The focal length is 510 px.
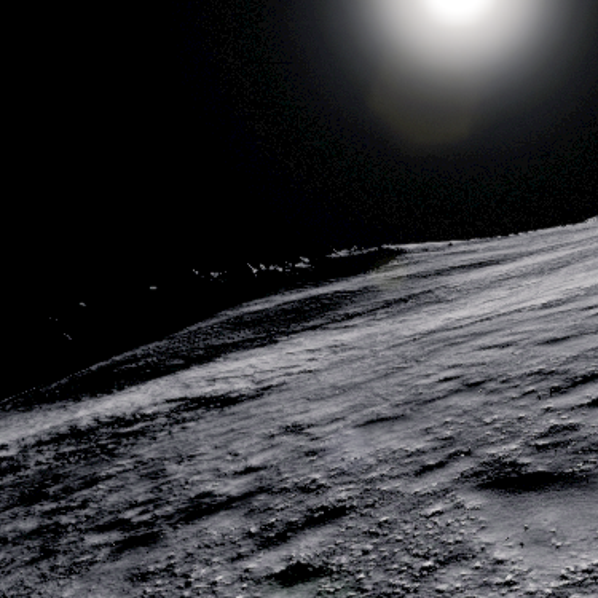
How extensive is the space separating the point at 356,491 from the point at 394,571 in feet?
6.37

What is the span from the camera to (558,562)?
10.8 feet

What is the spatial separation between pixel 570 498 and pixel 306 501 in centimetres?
337

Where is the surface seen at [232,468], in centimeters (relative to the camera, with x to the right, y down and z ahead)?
(-118, 310, 923)

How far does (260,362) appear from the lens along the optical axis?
2646 centimetres

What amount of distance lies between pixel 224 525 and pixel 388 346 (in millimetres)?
12312

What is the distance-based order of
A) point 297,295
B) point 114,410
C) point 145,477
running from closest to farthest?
1. point 145,477
2. point 114,410
3. point 297,295

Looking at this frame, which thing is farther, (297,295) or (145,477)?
(297,295)

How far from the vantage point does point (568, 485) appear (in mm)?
4185

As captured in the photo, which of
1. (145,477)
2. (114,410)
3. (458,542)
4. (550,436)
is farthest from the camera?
(114,410)

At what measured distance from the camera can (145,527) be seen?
26.6ft

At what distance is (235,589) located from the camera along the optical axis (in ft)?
16.3

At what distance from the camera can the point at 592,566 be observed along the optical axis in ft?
10.1

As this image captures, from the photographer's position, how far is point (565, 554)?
3331 millimetres

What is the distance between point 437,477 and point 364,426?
10.4 ft

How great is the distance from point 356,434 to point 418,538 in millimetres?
3917

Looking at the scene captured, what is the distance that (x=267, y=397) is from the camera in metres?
16.2

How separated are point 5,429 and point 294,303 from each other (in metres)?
27.2

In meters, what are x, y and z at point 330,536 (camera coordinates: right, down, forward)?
(0.34, 2.52, 5.15)

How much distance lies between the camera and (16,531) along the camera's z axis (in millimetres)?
11260

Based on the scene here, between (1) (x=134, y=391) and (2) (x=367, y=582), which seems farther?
(1) (x=134, y=391)

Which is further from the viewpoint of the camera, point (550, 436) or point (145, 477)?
point (145, 477)

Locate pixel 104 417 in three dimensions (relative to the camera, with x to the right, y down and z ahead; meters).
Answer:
(-8.74, 5.56, 24.43)
